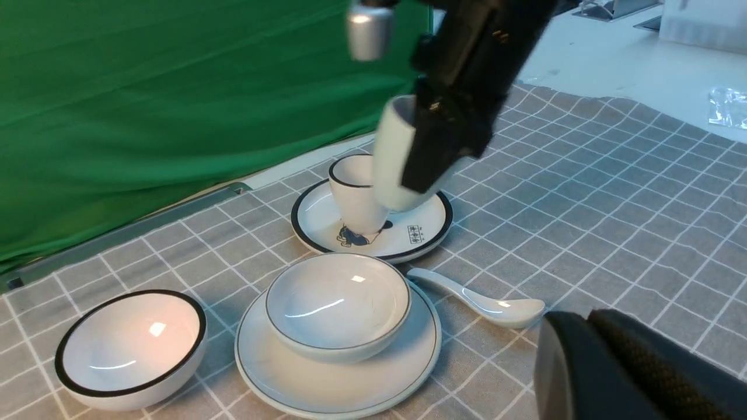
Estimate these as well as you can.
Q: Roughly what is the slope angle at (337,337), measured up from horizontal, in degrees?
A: 13
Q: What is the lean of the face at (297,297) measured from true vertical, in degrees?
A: 58
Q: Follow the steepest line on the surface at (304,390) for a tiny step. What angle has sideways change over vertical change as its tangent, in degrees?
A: 76
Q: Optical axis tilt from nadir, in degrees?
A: 56
